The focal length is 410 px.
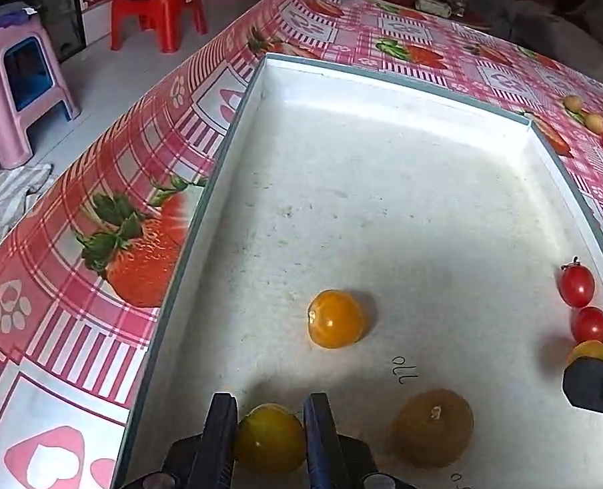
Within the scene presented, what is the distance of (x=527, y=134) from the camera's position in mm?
278

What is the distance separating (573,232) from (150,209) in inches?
9.42

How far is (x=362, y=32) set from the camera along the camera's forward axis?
46.8cm

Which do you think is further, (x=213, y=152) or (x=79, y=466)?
(x=213, y=152)

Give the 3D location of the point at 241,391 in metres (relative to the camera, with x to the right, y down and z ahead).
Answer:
(-0.021, 0.051, 0.137)

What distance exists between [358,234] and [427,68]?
308 millimetres

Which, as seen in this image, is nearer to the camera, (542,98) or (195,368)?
(195,368)

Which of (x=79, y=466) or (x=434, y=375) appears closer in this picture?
(x=79, y=466)

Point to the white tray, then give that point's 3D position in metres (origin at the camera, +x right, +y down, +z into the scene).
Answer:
(389, 178), at (0.052, -0.040, 0.238)

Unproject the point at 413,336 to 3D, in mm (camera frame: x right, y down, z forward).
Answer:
(47, 37, 163)

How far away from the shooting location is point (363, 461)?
0.087 metres

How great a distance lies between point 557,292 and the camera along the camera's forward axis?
19.6 centimetres

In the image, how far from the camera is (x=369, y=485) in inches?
2.92

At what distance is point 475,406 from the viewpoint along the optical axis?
0.144m

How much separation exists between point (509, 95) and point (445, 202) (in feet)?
0.895

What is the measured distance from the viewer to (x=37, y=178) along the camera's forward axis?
3.423 ft

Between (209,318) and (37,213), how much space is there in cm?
7.7

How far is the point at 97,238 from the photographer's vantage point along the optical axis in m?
0.156

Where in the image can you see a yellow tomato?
(270, 439)
